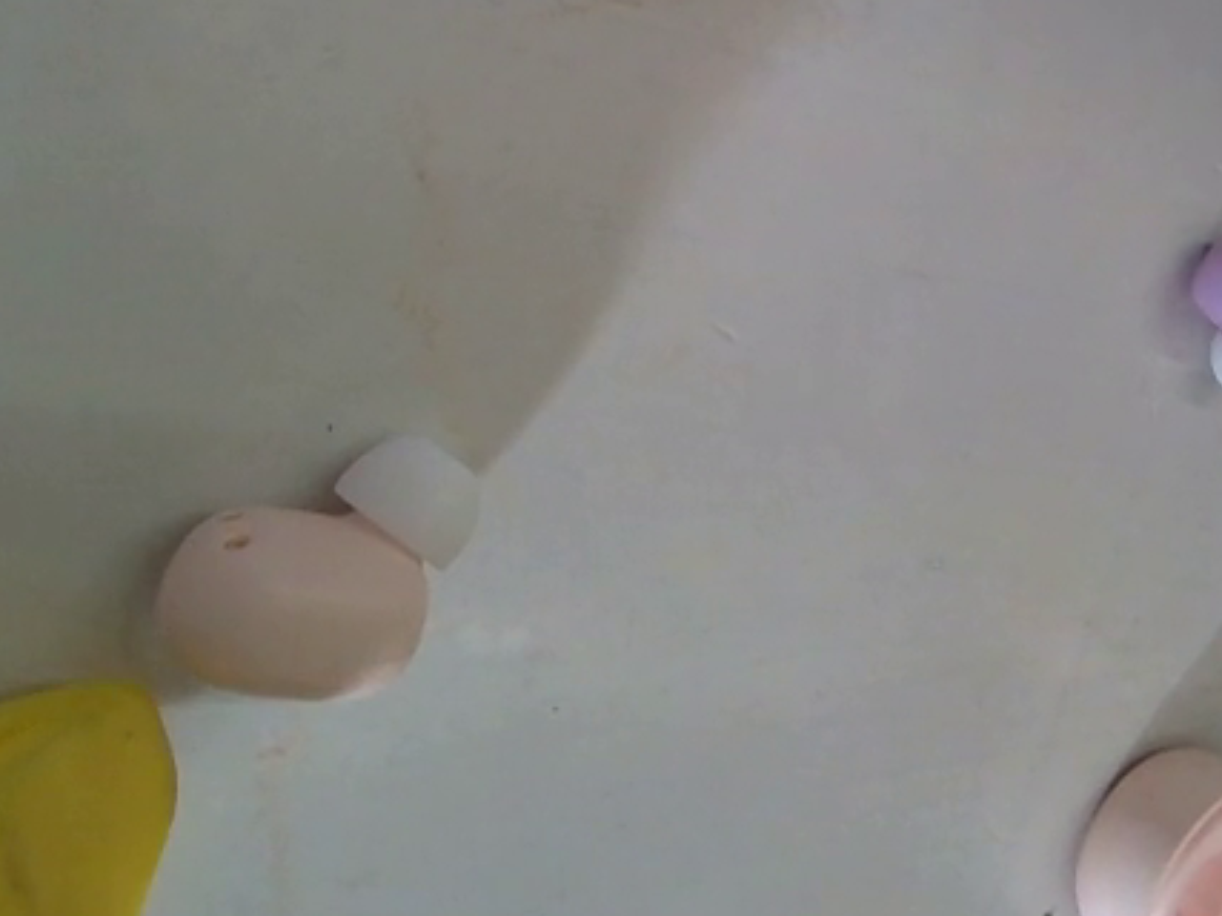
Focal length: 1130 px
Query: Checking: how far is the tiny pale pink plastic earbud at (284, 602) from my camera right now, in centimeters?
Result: ~9.2 cm
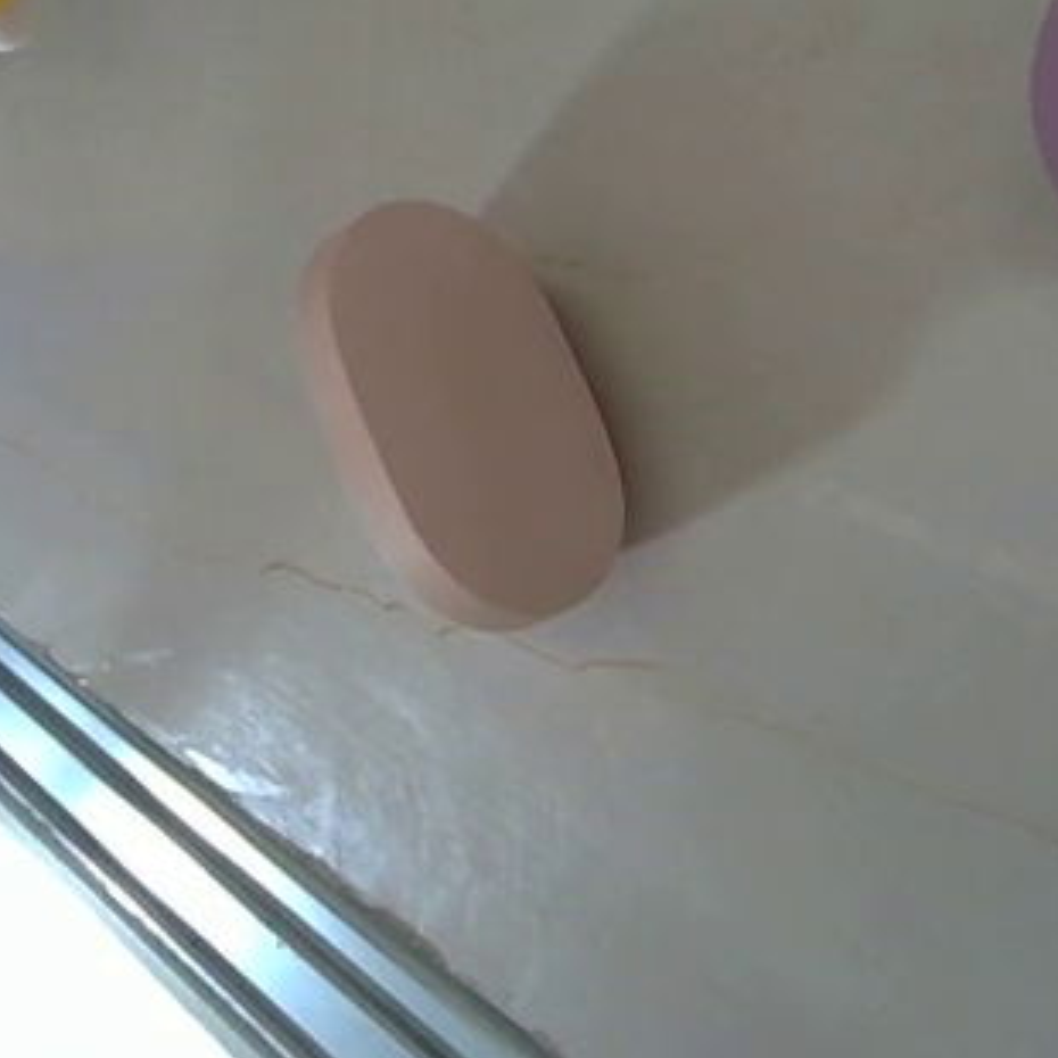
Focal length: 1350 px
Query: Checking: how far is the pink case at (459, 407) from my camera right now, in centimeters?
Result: ~17.4 cm
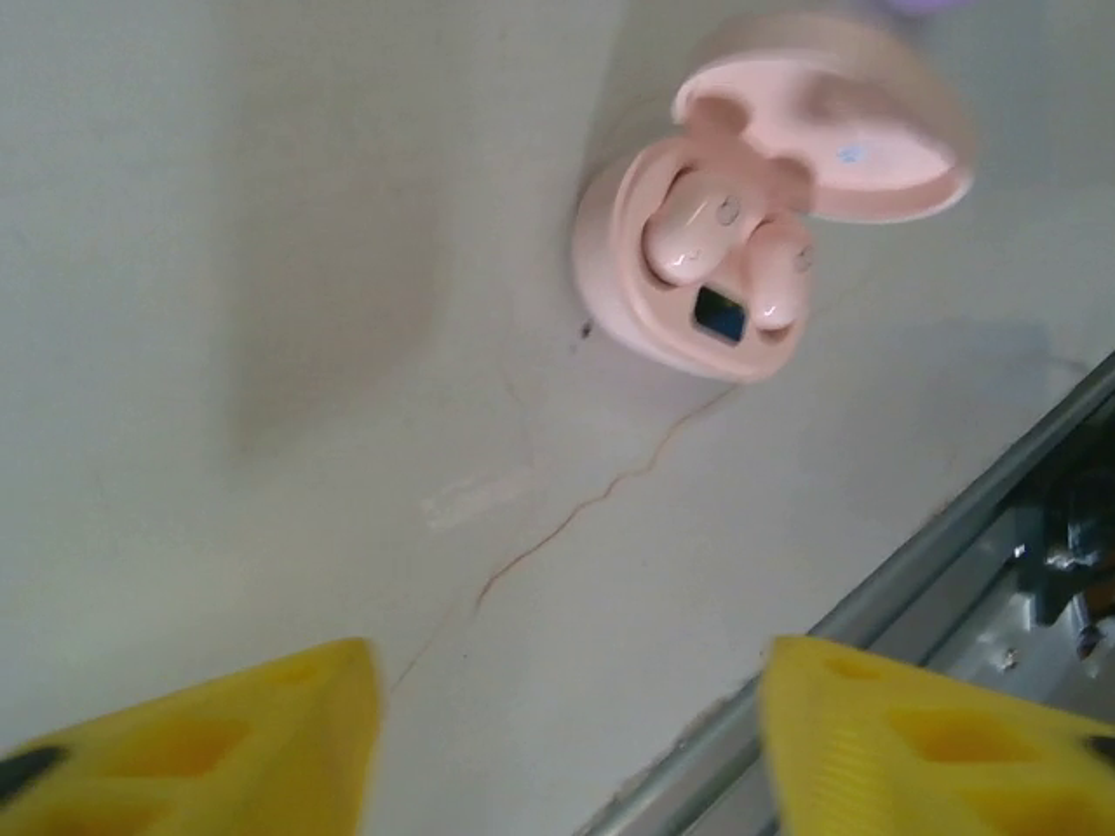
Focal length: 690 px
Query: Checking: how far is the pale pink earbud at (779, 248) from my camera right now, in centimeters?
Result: ~13.5 cm
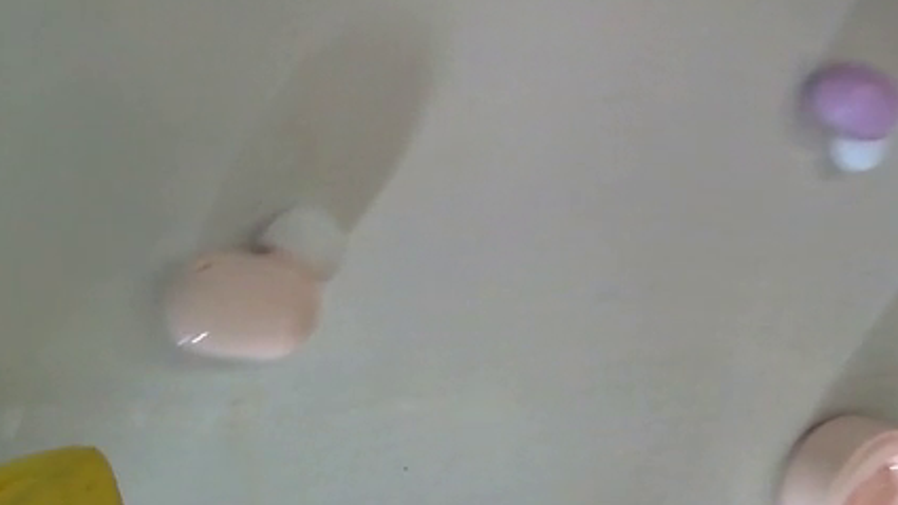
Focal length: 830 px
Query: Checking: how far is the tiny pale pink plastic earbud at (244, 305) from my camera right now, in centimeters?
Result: ~12.6 cm
